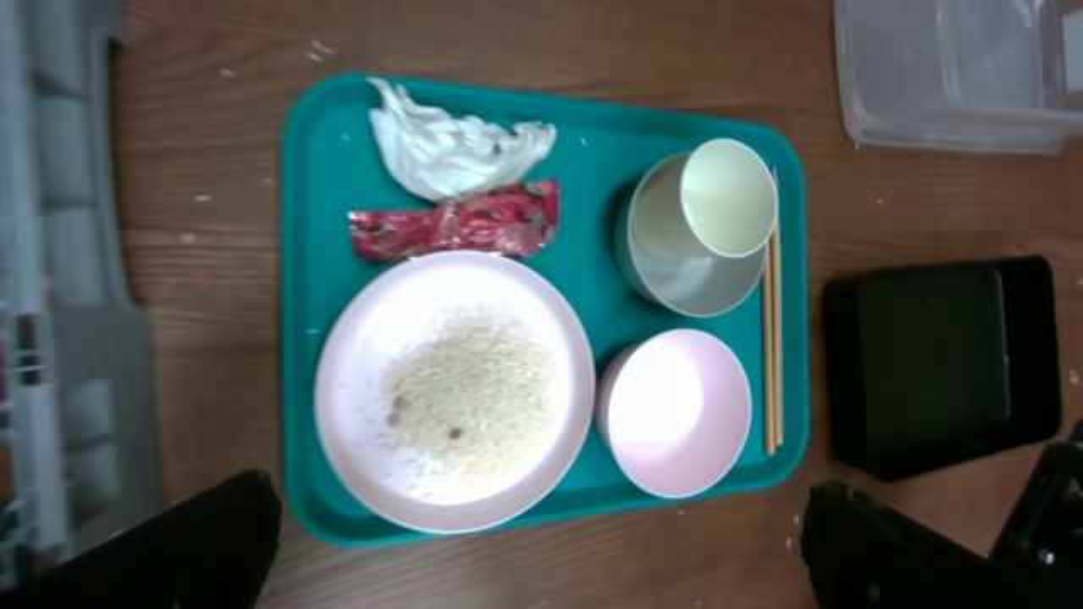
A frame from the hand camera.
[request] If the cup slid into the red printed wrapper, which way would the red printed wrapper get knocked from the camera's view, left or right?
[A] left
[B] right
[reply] A
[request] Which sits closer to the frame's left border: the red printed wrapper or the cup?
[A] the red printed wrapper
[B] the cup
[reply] A
